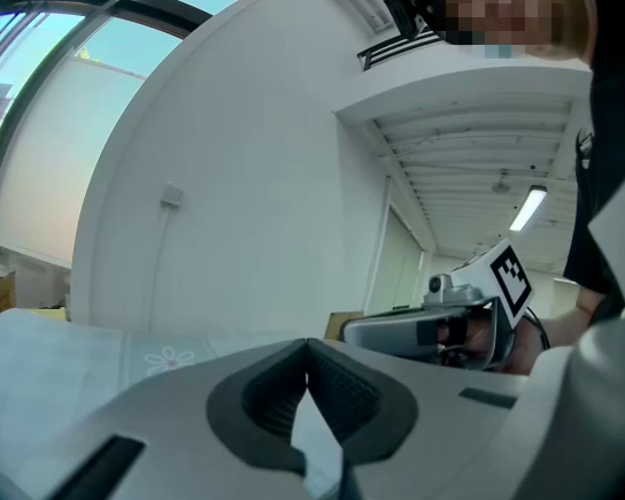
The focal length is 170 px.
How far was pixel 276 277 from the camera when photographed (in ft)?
3.44

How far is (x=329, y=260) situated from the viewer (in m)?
1.37

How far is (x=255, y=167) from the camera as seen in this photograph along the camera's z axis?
885 millimetres

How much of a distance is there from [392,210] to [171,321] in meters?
2.64

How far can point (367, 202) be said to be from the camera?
5.567ft

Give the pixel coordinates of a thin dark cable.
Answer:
[539, 328]

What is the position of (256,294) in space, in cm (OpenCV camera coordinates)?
(-32.5, 26.2, 96.4)

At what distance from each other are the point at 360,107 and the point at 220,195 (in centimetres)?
130.6

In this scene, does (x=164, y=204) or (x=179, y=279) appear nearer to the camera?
(x=164, y=204)

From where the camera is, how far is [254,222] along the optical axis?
918 mm

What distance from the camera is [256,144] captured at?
86.8cm

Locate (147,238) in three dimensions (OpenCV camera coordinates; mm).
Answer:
(-707, -55, 572)

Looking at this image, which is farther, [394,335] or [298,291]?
[298,291]

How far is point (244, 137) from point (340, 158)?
0.83m

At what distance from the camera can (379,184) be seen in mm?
1866

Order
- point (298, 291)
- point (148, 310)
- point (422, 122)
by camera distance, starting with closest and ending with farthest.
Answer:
point (148, 310)
point (298, 291)
point (422, 122)

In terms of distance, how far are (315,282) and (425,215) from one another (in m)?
2.68

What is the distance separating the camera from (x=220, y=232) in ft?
2.62
